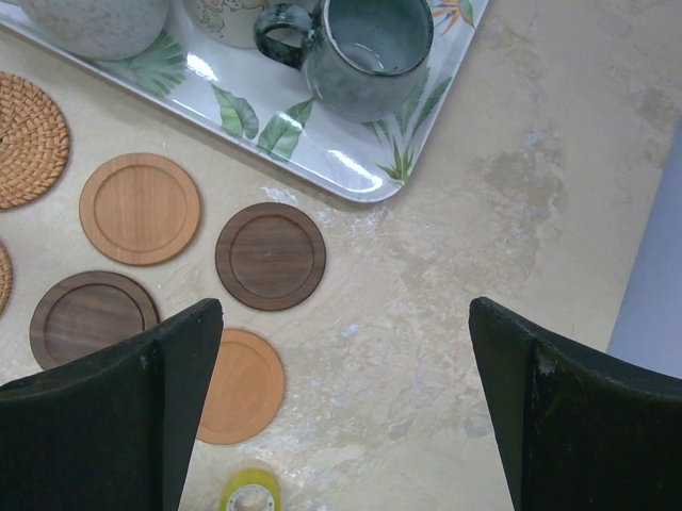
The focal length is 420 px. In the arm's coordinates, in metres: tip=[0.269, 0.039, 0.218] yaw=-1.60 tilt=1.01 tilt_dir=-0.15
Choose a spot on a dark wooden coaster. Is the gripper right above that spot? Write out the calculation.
Dark wooden coaster: at (271, 252)
Where the gripper would land: (298, 306)
Offset right in the picture ≈ -0.023 m
Offset up in the picture ≈ 0.043 m
Picture right, in the arm's axes = (cos(yaw), sin(yaw)) = (cos(-1.60), sin(-1.60)) = (-0.029, -1.000)
Picture up, in the arm's axes = (-sin(yaw), cos(yaw)) = (1.000, -0.029)
Move = offset right × picture right + offset up × picture up = -0.023 × (-0.029, -1.000) + 0.043 × (1.000, -0.029) = (0.044, 0.022) m
New position = tip + move = (0.269, 0.039) + (0.044, 0.022) = (0.313, 0.061) m
Distance to move = √(0.044² + 0.022²) = 0.049 m
Lined up (within 0.02 m)? 0.049 ≥ 0.02, so no
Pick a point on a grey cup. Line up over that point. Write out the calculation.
Grey cup: at (360, 71)
Where the gripper would land: (298, 306)
Offset right in the picture ≈ 0.032 m
Offset up in the picture ≈ 0.157 m
Picture right, in the arm's axes = (cos(yaw), sin(yaw)) = (cos(-1.60), sin(-1.60)) = (-0.029, -1.000)
Picture up, in the arm's axes = (-sin(yaw), cos(yaw)) = (1.000, -0.029)
Move = offset right × picture right + offset up × picture up = 0.032 × (-0.029, -1.000) + 0.157 × (1.000, -0.029) = (0.156, -0.037) m
New position = tip + move = (0.269, 0.039) + (0.156, -0.037) = (0.425, 0.002) m
Distance to move = √(0.156² + (-0.037)²) = 0.160 m
Already lined up (within 0.02 m)? 0.160 ≥ 0.02, so no
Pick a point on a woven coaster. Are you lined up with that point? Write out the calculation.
Woven coaster: at (34, 132)
Where the gripper would land: (298, 306)
Offset right in the picture ≈ -0.205 m
Offset up in the picture ≈ 0.132 m
Picture right, in the arm's axes = (cos(yaw), sin(yaw)) = (cos(-1.60), sin(-1.60)) = (-0.029, -1.000)
Picture up, in the arm's axes = (-sin(yaw), cos(yaw)) = (1.000, -0.029)
Move = offset right × picture right + offset up × picture up = -0.205 × (-0.029, -1.000) + 0.132 × (1.000, -0.029) = (0.138, 0.201) m
New position = tip + move = (0.269, 0.039) + (0.138, 0.201) = (0.407, 0.240) m
Distance to move = √(0.138² + 0.201²) = 0.244 m
Lined up (within 0.02 m)? 0.244 ≥ 0.02, so no
